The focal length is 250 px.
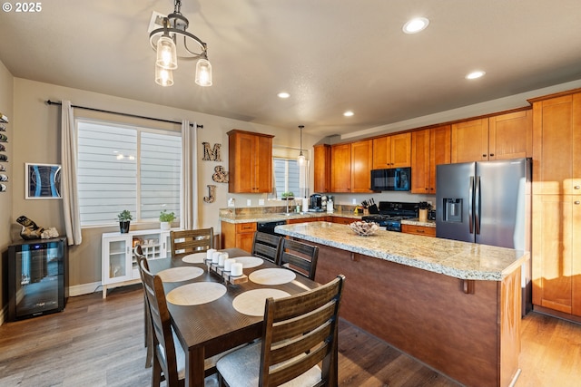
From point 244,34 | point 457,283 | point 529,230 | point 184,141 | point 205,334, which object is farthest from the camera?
point 184,141

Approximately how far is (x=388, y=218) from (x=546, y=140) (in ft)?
6.78

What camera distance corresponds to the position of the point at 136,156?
373cm

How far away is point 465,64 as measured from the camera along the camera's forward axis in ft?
8.30

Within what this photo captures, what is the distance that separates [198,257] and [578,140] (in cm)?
385

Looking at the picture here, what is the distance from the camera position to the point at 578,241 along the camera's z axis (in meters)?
2.51

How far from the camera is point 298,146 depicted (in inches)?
217

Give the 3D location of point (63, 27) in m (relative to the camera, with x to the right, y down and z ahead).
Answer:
(-1.81, -1.32, 2.00)

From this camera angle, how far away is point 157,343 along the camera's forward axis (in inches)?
56.2

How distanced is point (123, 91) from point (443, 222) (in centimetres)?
458

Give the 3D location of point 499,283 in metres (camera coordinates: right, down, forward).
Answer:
(1.26, 0.54, 1.51)

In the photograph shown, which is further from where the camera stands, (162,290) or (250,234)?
(250,234)

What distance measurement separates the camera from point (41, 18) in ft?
6.20

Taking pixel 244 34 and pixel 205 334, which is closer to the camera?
pixel 205 334

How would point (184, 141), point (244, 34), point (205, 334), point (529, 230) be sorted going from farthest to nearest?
point (184, 141) > point (529, 230) > point (244, 34) > point (205, 334)

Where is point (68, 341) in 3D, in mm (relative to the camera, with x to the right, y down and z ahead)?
(-2024, 1349, 2283)

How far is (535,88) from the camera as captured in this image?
123 inches

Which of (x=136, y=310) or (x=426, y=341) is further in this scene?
(x=136, y=310)

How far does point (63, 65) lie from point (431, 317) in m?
4.15

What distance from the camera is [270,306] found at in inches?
35.0

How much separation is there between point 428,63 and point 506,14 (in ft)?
2.42

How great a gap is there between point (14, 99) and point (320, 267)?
4014mm

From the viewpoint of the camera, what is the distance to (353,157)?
5105 mm
